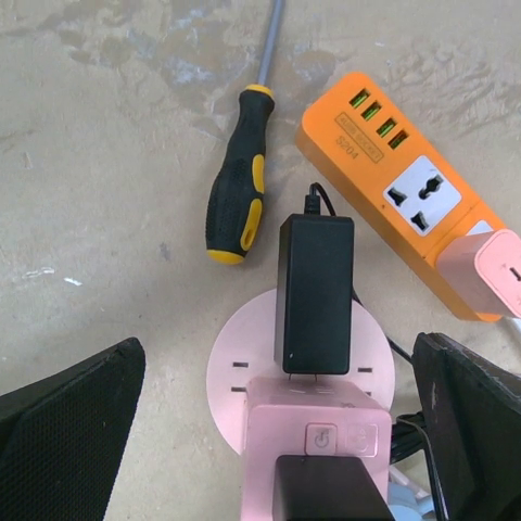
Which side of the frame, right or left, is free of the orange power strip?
Left.
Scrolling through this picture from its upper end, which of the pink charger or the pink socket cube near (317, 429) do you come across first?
The pink charger.
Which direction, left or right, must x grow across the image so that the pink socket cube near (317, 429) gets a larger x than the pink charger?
Left.
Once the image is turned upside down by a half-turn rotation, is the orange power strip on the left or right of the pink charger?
Right.
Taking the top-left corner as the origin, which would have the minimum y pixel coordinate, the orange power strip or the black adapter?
The orange power strip.
